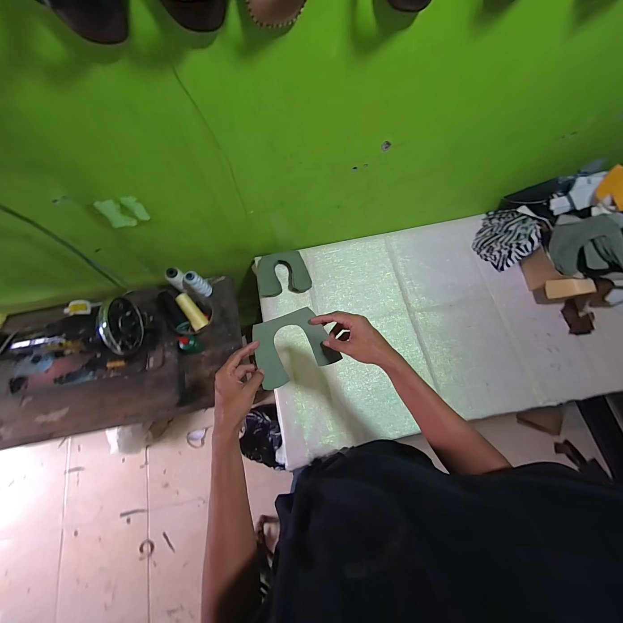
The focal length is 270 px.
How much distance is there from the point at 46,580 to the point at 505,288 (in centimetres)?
218.8

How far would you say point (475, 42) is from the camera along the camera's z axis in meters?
0.421

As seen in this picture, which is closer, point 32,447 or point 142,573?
point 142,573

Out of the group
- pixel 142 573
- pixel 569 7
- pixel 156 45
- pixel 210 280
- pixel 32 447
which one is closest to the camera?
pixel 156 45

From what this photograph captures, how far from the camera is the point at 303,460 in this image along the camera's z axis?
702 millimetres

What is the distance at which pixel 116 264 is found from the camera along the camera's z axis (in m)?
0.803

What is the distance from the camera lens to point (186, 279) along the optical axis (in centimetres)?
74.9

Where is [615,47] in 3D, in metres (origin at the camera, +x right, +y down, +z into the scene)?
(0.535, -0.465, 0.482)

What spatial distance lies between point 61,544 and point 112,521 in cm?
23.2

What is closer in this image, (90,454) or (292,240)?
(292,240)

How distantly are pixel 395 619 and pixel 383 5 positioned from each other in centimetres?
63.4

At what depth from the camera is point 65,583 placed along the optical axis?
1.206 metres

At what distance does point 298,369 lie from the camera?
2.516 ft

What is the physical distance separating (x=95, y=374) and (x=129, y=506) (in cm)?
98.0

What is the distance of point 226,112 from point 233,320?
1.728ft

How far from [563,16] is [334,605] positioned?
784 millimetres

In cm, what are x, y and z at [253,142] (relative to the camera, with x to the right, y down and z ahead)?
(-11.0, -31.8, 51.7)

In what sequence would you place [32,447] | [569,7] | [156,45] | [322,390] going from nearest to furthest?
[156,45] < [569,7] < [322,390] < [32,447]

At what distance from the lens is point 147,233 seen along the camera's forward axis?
69.0 centimetres

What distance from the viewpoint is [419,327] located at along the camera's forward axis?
0.814 meters

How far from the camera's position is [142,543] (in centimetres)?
125.5

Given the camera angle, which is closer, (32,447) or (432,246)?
(432,246)

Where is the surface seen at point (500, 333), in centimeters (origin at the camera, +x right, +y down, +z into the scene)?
(55.2, 6.5, 80.0)
